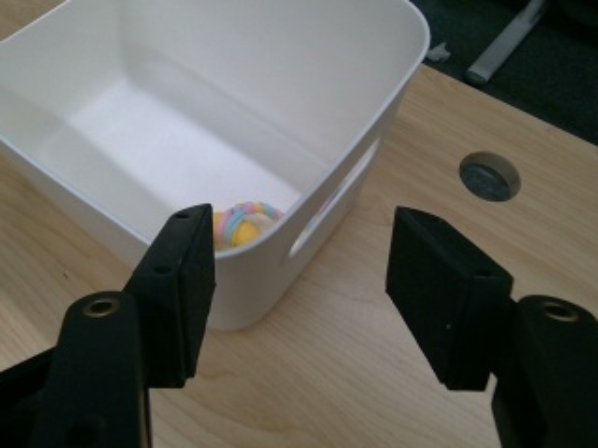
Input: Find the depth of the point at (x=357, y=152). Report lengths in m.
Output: 0.177 m
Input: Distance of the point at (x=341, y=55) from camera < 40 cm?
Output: yep
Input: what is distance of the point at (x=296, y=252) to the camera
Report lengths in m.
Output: 0.206 m
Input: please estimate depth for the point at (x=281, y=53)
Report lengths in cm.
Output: 29.2 cm
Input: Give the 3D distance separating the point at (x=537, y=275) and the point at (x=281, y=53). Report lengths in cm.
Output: 24.6 cm
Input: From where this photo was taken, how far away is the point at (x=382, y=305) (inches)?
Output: 11.3 in
